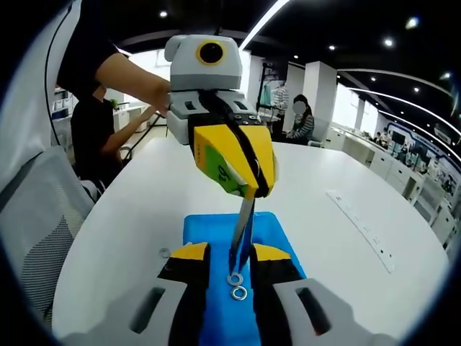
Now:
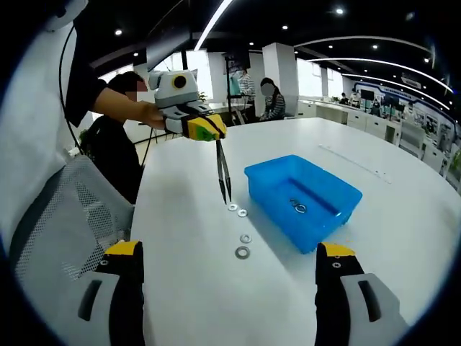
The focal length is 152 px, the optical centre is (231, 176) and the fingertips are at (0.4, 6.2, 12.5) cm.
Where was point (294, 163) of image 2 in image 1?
[266, 226]
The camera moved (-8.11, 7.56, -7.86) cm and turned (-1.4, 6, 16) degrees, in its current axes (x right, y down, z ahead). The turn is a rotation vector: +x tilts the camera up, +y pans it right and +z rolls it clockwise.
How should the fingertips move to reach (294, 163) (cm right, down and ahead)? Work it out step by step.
In image 1: (266, 226)
Lens distortion: small
With the camera's turn undone = (266, 226) rotated by (1.4, -6, -16) degrees = (261, 212)
Disparity in y = 212 - 163 = 49 px
Pixels from centre = 212 - 176 = 36 px
Depth = (focal length * move down - pixels from centre * move ahead) / disparity = (152 * 7.56 - 36 * (-7.86)) / 49 = (1149.12 - (-282.96)) / 49 = 1432.08 / 49 = 29.2 cm
Right of the camera ≈ 12.8 cm
Down from the camera ≈ -2.5 cm
Offset = (right, down, depth) - fingertips = (12.8, -2.5, 29.2) - (0.4, 6.2, 12.5) = (12.4, -8.7, 16.7) cm
Is that point where the fingertips would close? no
